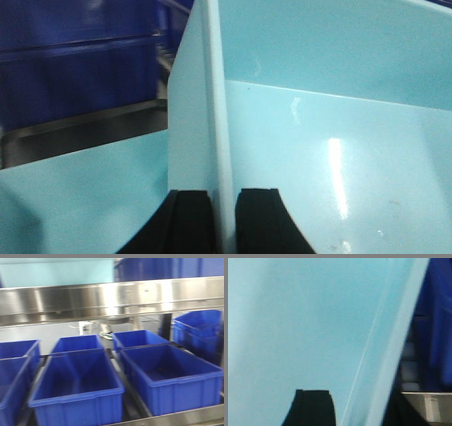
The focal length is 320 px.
Query: Which is further into the scene, the spot at (377, 348) or the spot at (260, 298)?
Result: The spot at (260, 298) is further away.
Query: I want to know how far the pale blue bin wall at (255, 310) is from the camera.
Result: Approximately 19.4 centimetres.
Query: What distance separates the spot at (429, 414) from the camera?
Result: Maybe 41.2 centimetres.
Query: Guess how far the spot at (285, 296) is from the lens.
Result: 19.6 centimetres or so.
Query: does the camera sit more than 26 centimetres from the spot at (373, 337)
Result: nope
Query: Depth ordering question: the spot at (251, 355) in front of the spot at (437, 425) relative to the camera?
Result: yep
Query: How far apart, point to point, are the pale blue bin wall at (255, 310) and the spot at (437, 425)?
Result: Somewhere around 30.7 centimetres.
